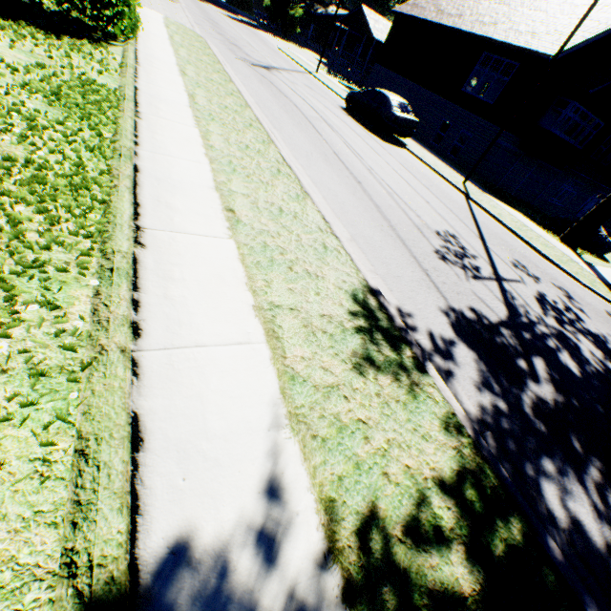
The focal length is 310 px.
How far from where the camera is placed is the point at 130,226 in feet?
11.7

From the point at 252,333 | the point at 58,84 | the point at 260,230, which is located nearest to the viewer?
the point at 252,333

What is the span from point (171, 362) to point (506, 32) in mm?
25977

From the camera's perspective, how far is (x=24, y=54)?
244 inches

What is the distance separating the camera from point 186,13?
70.9ft

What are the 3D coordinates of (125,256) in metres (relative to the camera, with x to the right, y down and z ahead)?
(-1.89, -0.52, 3.22)

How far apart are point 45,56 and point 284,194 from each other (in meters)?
6.09

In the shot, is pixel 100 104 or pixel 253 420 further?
pixel 100 104

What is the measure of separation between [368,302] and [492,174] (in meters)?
22.2

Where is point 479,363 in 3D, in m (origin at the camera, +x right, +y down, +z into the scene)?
(2.55, 0.84, 4.47)

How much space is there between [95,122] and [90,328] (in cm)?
459

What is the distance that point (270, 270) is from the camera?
13.1 ft

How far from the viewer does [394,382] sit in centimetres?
338

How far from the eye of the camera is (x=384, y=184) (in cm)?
934

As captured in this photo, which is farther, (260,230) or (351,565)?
(260,230)

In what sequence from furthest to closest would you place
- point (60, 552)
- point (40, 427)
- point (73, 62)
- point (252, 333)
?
1. point (73, 62)
2. point (252, 333)
3. point (40, 427)
4. point (60, 552)

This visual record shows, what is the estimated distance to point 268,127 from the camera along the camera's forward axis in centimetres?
913

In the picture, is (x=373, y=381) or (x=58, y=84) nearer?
(x=373, y=381)

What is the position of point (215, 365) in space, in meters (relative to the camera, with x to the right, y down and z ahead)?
(-0.80, 0.53, 2.71)

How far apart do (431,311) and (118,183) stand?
4.96 metres

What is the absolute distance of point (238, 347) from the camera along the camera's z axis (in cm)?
295

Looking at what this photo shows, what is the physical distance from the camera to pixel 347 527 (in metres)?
2.18

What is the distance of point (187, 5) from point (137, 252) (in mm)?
36047
